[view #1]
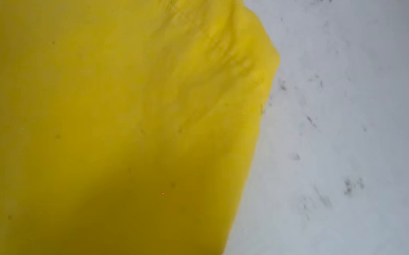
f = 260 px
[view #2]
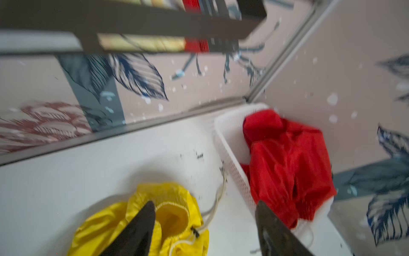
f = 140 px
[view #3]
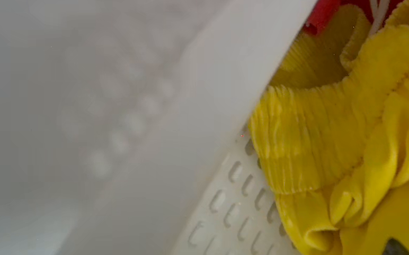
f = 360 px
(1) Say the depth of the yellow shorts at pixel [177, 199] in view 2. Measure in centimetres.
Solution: about 28.9 centimeters
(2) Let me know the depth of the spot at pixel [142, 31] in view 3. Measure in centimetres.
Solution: about 17.4 centimeters
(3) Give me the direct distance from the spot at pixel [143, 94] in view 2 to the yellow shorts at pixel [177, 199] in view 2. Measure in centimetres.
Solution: about 28.3 centimeters
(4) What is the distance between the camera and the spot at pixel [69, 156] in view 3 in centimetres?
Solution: about 15.3 centimeters
